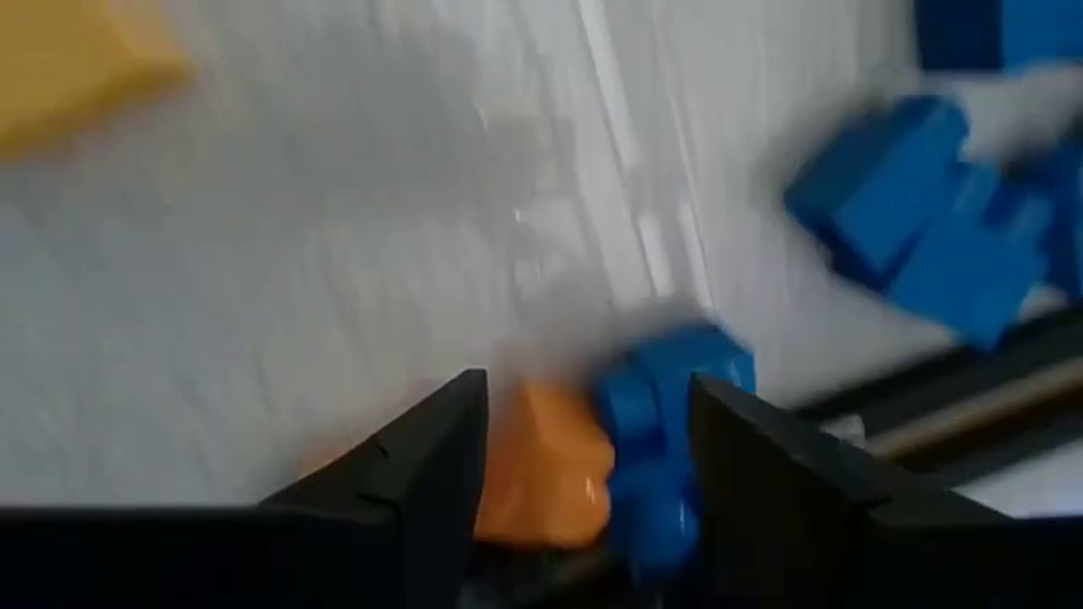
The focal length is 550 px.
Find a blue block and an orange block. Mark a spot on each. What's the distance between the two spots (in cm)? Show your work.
Blue block: pixel (659, 430), depth ≈ 20.5 cm
Orange block: pixel (540, 466), depth ≈ 19.0 cm
Offset in the image plane ≈ 4.5 cm
Depth offset = 20.5 - 19.0 = 1.5 cm
Distance = sqrt(offset in the image plane^2 + depth offset^2) = sqrt(4.5^2 + 1.5^2) = 4.7 cm
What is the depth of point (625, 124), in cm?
18.9
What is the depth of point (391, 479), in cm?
6.3
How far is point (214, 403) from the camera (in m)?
0.20
